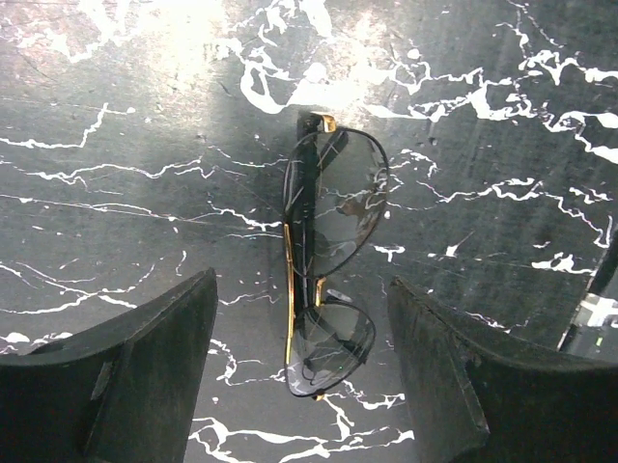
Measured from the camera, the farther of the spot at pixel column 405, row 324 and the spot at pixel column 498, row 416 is the spot at pixel column 405, row 324.
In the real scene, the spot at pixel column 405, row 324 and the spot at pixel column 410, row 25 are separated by 12 cm, point to point.
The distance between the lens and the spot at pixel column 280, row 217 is 18 cm.
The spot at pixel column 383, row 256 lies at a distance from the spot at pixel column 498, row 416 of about 13 cm.
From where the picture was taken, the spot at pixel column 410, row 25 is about 16 cm away.
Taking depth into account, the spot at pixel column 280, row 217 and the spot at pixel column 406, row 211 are 6 cm apart.
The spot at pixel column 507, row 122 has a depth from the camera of 18 cm.
